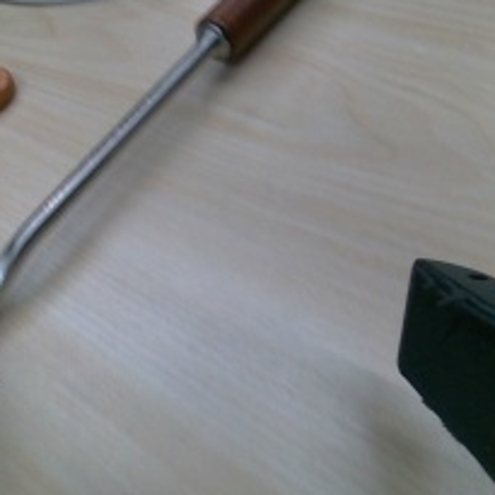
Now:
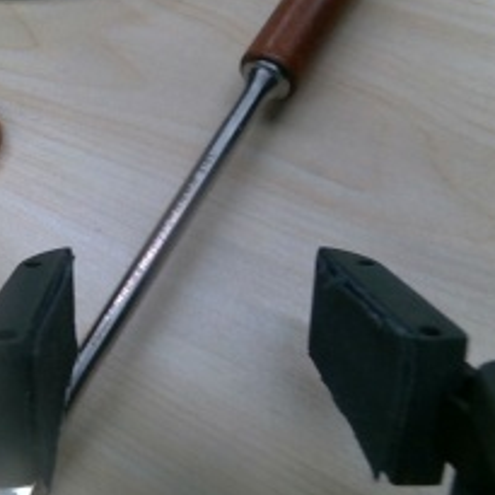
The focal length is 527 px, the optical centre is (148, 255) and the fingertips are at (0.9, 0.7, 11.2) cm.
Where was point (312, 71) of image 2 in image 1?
[260, 45]
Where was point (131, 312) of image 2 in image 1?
[74, 200]
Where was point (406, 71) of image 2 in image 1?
[335, 45]
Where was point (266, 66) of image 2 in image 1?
[212, 28]
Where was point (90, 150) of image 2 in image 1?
[80, 102]
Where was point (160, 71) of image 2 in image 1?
[143, 48]
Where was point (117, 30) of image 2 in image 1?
[116, 23]
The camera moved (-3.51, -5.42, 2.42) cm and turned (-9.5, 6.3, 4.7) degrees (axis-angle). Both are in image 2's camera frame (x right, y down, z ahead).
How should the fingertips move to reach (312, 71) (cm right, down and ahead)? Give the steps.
Match in image 1: (260, 45)
Lens distortion: small
Without the rotation = (260, 45) rotated by (9.5, -6.3, -4.7) degrees = (185, -67)
Disparity in y = -67 - 71 = -138 px
Pixels from centre = -67 - 255 = -322 px
Depth = (focal length * move down - pixels from centre * move ahead) / disparity = (527 * (-5.42) - (-322) * 2.42) / (-138) = (-2856.34 - (-779.24)) / (-138) = -2077.1 / (-138) = 15.1 cm
Right of the camera = (x - centre x) * depth / focal length = (312 - 148) * 15.1 / 527 = 4.7 cm
Down from the camera = (y - centre y) * depth / focal length = (71 - 255) * 15.1 / 527 = -5.3 cm
From the fingertips = (right, down, depth) - fingertips = (4.7, -5.3, 15.1) - (0.9, 0.7, 11.2) = (3.8, -6.0, 3.9) cm
Would closing now pinch that exact spot? no
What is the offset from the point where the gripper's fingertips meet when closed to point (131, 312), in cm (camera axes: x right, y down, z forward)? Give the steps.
Match in image 1: (74, 200)
Lens distortion: small
Without the rotation = (74, 200) rotated by (9.5, -6.3, -4.7) degrees = (2, 116)
Disparity in y = 116 - 312 = -196 px
Pixels from centre = 116 - 255 = -139 px
Depth = (focal length * move down - pixels from centre * move ahead) / disparity = (527 * (-5.42) - (-139) * 2.42) / (-196) = (-2856.34 - (-336.38)) / (-196) = -2519.96 / (-196) = 12.9 cm
Right of the camera = (x - centre x) * depth / focal length = (131 - 148) * 12.9 / 527 = -0.4 cm
Down from the camera = (y - centre y) * depth / focal length = (312 - 255) * 12.9 / 527 = 1.4 cm
From the fingertips = (right, down, depth) - fingertips = (-0.4, 1.4, 12.9) - (0.9, 0.7, 11.2) = (-1.3, 0.7, 1.7) cm
Would closing now pinch that exact spot? maybe
